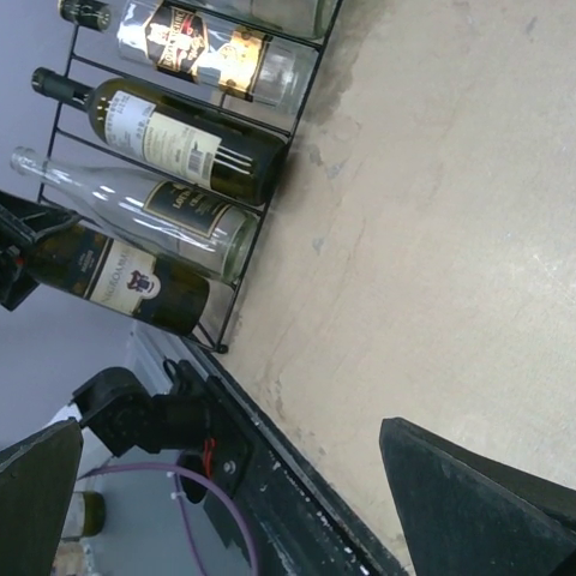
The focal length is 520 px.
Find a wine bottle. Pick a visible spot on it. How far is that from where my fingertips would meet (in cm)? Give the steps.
Where the fingertips would meet: pixel (229, 423), depth ≈ 14.6 cm
Wine bottle: pixel (82, 263), depth ≈ 52.7 cm
Ahead = object depth - fingertip depth = 52.7 - 14.6 = 38.1 cm
Right of the fingertips ≈ -15.5 cm
Down from the fingertips ≈ -6.7 cm
Straight-line distance = √(ahead² + right² + down²) = √(38.1² + (-15.5)² + (-6.7)²) = 41.7 cm
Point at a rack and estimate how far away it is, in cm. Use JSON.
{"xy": [213, 341], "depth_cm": 63.3}
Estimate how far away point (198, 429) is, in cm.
58.8
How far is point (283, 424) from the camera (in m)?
0.508
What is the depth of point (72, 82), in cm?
56.5
